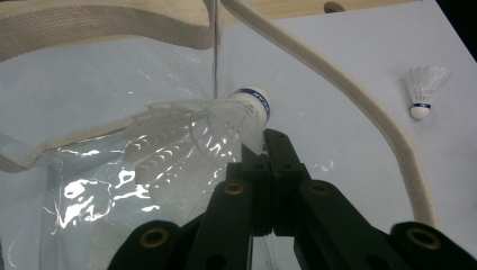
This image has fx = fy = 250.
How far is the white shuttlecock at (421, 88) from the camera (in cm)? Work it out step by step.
Physical size ≈ 5.4 cm
Opposite edges: (404, 78), (434, 95)
Apparent size = √((434 - 404)² + (95 - 78)²) = 34 px
Distance from the camera = focal length · physical size / apparent size = 250 · 5.4 / 34 = 39.7 cm
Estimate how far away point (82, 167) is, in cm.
27.2
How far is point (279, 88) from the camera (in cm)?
36.4
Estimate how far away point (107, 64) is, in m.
0.31
